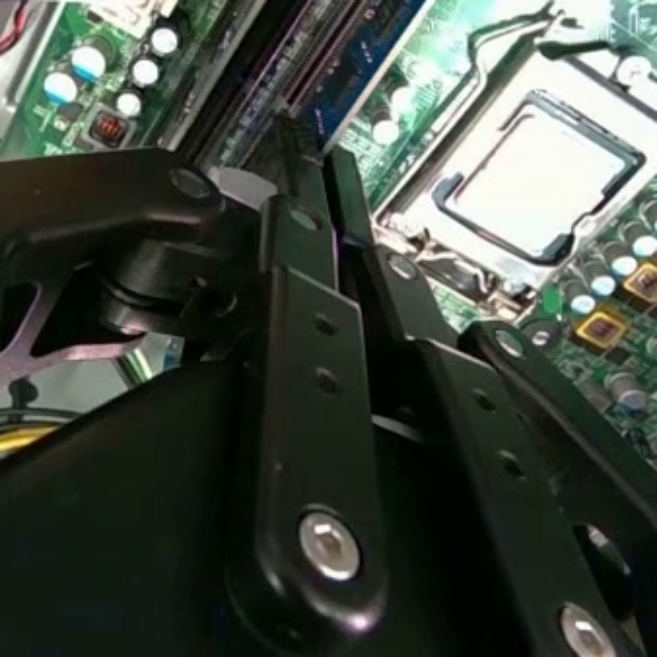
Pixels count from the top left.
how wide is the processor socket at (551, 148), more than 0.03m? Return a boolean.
true
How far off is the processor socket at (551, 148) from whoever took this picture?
About 18.3cm.
